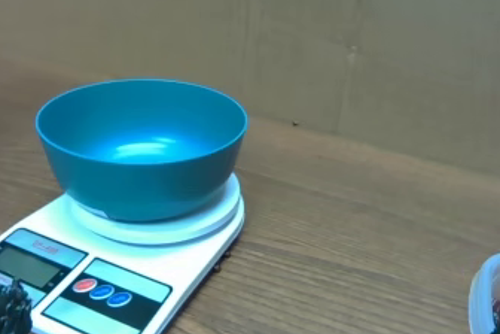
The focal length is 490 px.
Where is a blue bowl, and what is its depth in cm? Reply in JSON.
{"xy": [140, 136], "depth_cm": 46.0}
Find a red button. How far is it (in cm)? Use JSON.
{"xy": [84, 285], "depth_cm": 33.0}
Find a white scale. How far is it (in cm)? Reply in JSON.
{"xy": [110, 275], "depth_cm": 34.0}
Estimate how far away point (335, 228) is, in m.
0.455
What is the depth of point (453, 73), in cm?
57.2
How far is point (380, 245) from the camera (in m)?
0.437
